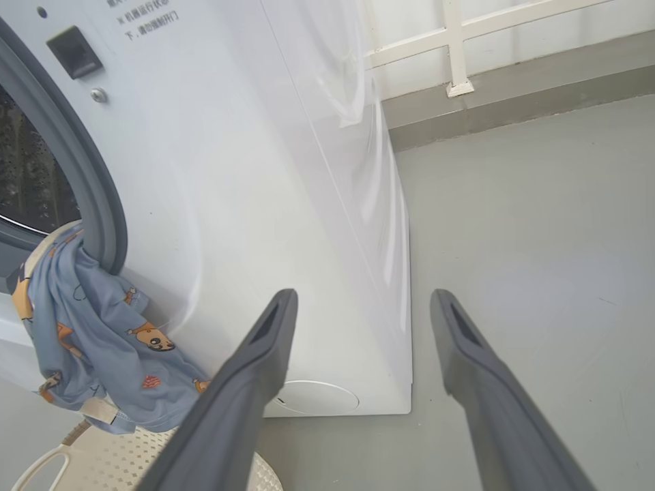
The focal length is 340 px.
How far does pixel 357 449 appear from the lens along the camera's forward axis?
1.245 feet

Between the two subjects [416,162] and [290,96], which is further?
[416,162]

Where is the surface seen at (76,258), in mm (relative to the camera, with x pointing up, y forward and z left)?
(-10, 275, 198)

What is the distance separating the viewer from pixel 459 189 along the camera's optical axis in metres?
0.643

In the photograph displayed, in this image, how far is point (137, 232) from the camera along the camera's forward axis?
0.252 meters

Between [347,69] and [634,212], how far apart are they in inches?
18.74

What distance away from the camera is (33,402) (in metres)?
0.662

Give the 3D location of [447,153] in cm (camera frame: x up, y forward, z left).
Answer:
(21.0, 74.5, -27.5)

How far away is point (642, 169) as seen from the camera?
504 mm

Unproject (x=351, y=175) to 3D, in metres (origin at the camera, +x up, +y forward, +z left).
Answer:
(0.057, 0.271, -0.020)

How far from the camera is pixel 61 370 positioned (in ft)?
0.921

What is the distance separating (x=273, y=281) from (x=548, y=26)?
90.7 centimetres

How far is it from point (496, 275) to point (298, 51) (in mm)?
418

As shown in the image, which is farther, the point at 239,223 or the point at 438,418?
the point at 438,418

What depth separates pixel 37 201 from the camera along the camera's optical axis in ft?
1.468

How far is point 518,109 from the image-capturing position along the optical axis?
701mm

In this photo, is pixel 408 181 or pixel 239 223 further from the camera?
pixel 408 181

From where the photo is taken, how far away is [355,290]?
0.232m

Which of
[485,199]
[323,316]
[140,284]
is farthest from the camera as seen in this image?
[485,199]

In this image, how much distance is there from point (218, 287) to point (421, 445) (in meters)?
0.281

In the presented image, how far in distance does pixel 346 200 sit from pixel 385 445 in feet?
0.954

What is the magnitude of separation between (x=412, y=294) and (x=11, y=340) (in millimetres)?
502

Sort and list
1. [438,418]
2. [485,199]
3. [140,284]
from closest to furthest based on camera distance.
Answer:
[140,284]
[438,418]
[485,199]
